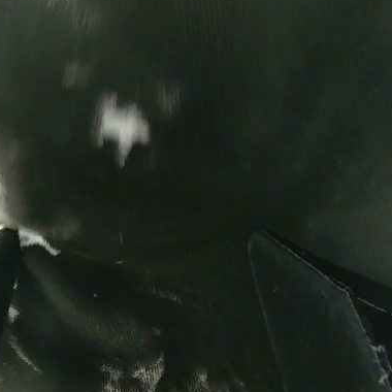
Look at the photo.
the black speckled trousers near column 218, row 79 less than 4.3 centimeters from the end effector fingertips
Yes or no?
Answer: No
